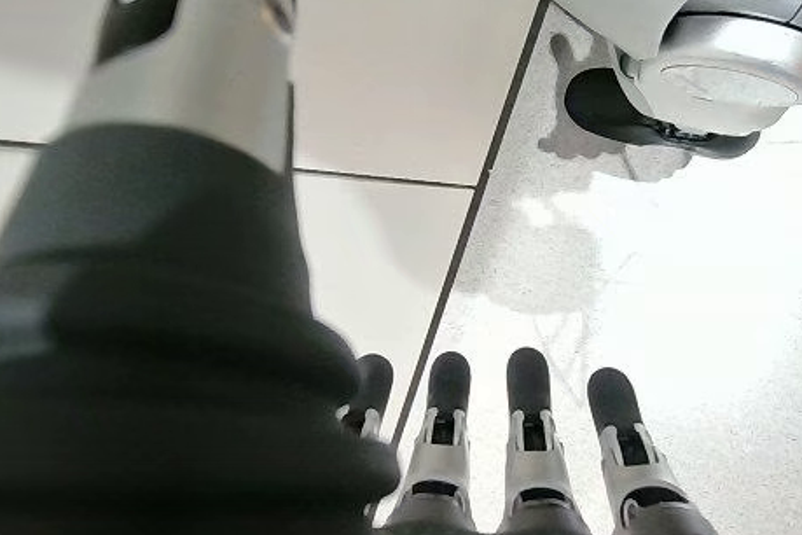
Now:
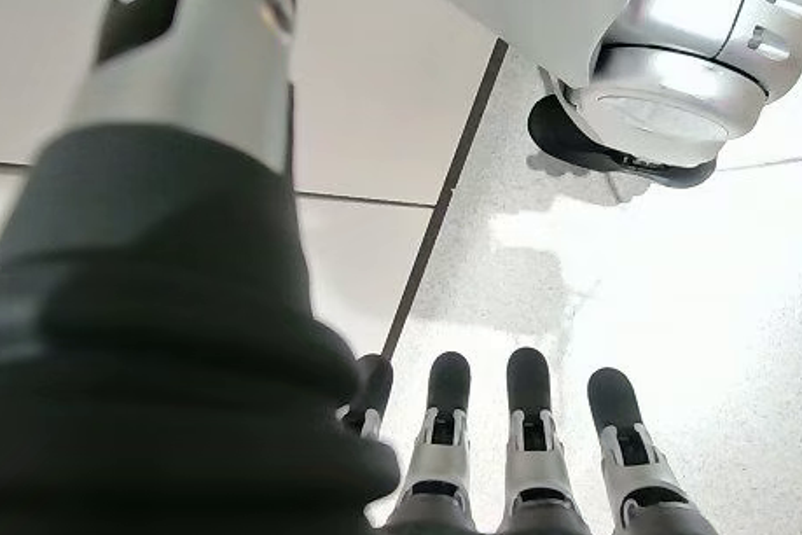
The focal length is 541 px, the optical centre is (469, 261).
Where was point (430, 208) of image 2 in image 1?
[471, 189]
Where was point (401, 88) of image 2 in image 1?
[446, 68]
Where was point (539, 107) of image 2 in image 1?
[579, 82]
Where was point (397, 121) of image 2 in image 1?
[442, 101]
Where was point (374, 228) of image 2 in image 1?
[421, 209]
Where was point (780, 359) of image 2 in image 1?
out of view
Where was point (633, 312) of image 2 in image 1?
[676, 286]
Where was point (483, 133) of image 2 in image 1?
[519, 111]
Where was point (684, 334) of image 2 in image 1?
[729, 307]
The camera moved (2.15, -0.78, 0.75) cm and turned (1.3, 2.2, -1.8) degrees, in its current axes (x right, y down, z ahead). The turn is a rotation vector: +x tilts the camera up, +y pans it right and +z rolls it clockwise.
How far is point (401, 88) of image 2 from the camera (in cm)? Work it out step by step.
In image 1: (446, 68)
Lens distortion: small
Without the rotation = (446, 68) rotated by (-1.3, -2.2, 1.8) degrees = (431, 80)
Shift in x = 431 - 401 = 30 px
Pixels from centre = 431 - 469 = -38 px
Depth = (focal length · move right - pixels from centre · move ahead) / shift = (541 · 2.15 - (-38) · 0.75) / 30 = (1163.15 - (-28.5)) / 30 = 1191.65 / 30 = 39.7 cm
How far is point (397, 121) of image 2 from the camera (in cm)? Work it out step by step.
In image 1: (442, 101)
Lens distortion: small
Without the rotation = (442, 101) rotated by (-1.3, -2.2, 1.8) degrees = (426, 113)
Shift in x = 426 - 397 = 29 px
Pixels from centre = 426 - 469 = -43 px
Depth = (focal length · move right - pixels from centre · move ahead) / shift = (541 · 2.15 - (-43) · 0.75) / 29 = (1163.15 - (-32.25)) / 29 = 1195.4 / 29 = 41.2 cm
